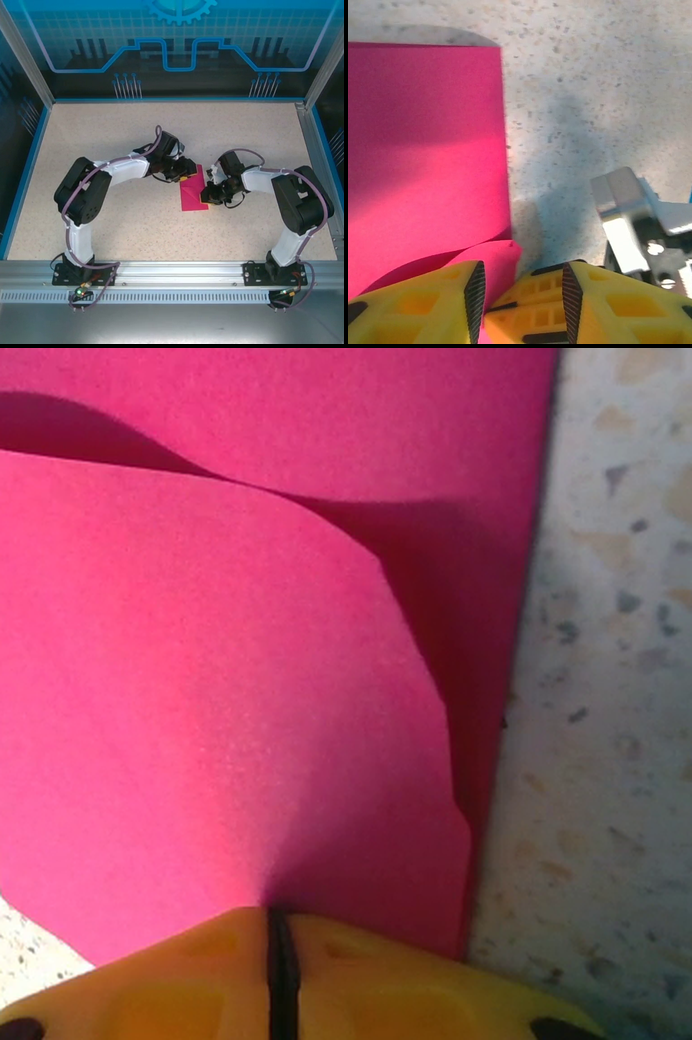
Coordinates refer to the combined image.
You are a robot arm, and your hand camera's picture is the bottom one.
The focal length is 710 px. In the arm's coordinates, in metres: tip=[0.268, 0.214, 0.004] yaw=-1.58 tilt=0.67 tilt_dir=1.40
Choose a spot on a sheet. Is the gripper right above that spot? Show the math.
Sheet: pixel (236, 749)
Where the gripper would land: (287, 943)
Error right in the picture ≈ -0.007 m
Error up in the picture ≈ 0.027 m
Picture right, in the arm's axes = (cos(yaw), sin(yaw)) = (cos(-1.58), sin(-1.58)) = (-0.009, -1.000)
Picture up, in the arm's axes = (-sin(yaw), cos(yaw)) = (1.000, -0.009)
Move = error right × picture right + error up × picture up = -0.007 × (-0.009, -1.000) + 0.027 × (1.000, -0.009) = (0.027, 0.007) m
Target = tip + move = (0.268, 0.214) + (0.027, 0.007) = (0.295, 0.221) m
Distance to move = √(0.027² + 0.007²) = 0.028 m
Lined up (within 0.02 m)? 0.028 ≥ 0.02, so no
